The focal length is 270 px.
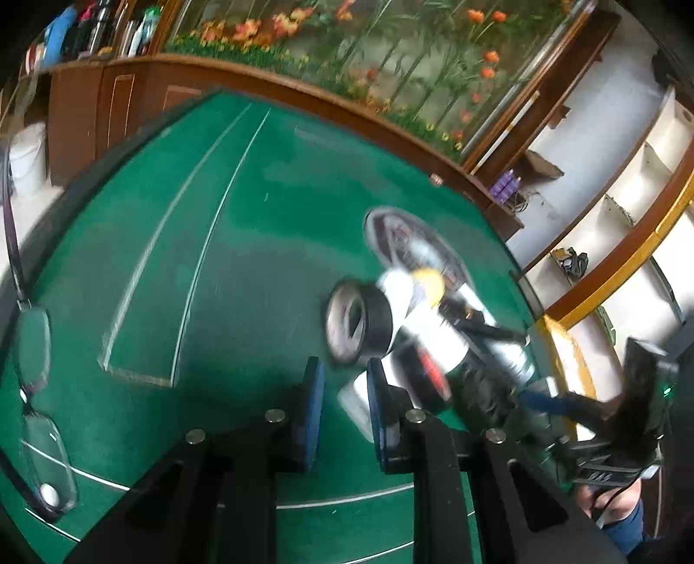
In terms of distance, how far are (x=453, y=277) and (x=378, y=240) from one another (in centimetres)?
12.6

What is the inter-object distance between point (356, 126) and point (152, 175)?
1130 mm

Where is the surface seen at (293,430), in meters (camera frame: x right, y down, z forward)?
(-0.017, 0.046, 0.081)

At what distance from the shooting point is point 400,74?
95.7 centimetres

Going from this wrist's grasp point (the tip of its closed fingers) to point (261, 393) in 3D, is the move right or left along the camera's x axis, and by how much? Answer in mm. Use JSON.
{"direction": "left", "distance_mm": 47}

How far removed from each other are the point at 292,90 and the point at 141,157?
999mm

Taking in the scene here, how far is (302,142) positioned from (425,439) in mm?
449

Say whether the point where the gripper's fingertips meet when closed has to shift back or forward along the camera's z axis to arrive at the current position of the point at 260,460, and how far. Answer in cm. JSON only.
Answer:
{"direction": "back", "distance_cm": 6.7}

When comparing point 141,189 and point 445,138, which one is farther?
point 445,138

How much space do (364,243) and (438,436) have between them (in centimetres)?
23.7

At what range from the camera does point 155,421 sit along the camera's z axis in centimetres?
9.9

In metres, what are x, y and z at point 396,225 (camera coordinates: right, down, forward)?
(0.070, -0.092, 0.351)

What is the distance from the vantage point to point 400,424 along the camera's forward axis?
3.02 inches

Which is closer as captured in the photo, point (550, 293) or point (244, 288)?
point (244, 288)

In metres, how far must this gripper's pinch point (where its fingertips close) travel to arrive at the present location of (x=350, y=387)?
0.050

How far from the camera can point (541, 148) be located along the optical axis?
1350mm

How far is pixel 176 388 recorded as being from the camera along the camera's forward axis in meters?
0.116

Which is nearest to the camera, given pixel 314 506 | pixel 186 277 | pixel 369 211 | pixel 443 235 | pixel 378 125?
pixel 314 506

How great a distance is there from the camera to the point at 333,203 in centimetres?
30.6

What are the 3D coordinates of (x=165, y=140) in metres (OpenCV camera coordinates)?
(-0.215, -0.183, 0.229)

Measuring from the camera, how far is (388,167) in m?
0.522

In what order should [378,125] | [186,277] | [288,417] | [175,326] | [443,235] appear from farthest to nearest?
[378,125] > [443,235] > [186,277] > [175,326] > [288,417]

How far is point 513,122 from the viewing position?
3.856ft

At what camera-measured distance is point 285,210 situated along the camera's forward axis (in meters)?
0.253

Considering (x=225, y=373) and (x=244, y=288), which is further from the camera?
(x=244, y=288)

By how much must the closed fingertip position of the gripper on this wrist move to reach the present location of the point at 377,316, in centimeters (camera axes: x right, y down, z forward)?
(2.0, -2.1, 2.8)

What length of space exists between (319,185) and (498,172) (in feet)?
5.116
